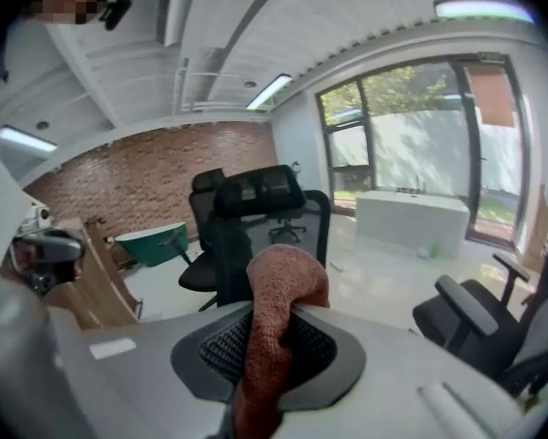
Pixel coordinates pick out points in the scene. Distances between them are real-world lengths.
measured distance the spot at pixel (347, 303) to the spot at pixel (249, 134): 3.84m.
the spot at pixel (249, 134) distance to camera: 3.34m.
closer: the spot at pixel (167, 135) or the spot at pixel (376, 208): The spot at pixel (376, 208).
depth margin the spot at pixel (183, 148) over the spot at pixel (347, 303): 1.56m.
the spot at pixel (374, 118) z-depth: 1.95m.
camera-to-spot at pixel (162, 257) distance: 2.13m.
the spot at pixel (167, 135) to the spot at pixel (162, 257) dist: 2.36m.
